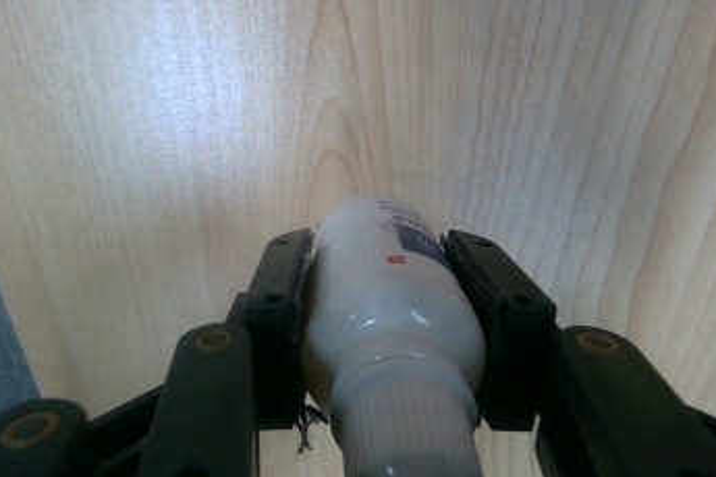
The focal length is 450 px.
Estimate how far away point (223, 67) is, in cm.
13.4
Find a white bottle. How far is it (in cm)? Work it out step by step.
Position in the image: (393, 337)
Edge pixels: (301, 346), (482, 348)
Size in pixels = sqrt((482 - 301)^2 + (348 - 346)^2) = 181 px
Physical size: about 3.0 cm
Depth = focal length * physical size / size in pixels = 450 * 3.0 / 181 = 7.5 cm
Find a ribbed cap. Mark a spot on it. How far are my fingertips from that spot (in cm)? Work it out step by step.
Where the fingertips would meet: at (369, 274), depth: about 11.2 cm
Ribbed cap: at (405, 413), depth: about 6.0 cm
Forward = object depth - fingertip depth = 6.0 - 11.2 = -5.2 cm
Right of the fingertips: about 0.1 cm
Down from the fingertips: about 1.5 cm
Total distance = sqrt(forward^2 + right^2 + down^2) = sqrt((-5.2)^2 + 0.1^2 + 1.5^2) = 5.4 cm
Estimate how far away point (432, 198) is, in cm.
15.2
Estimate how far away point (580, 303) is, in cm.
17.0
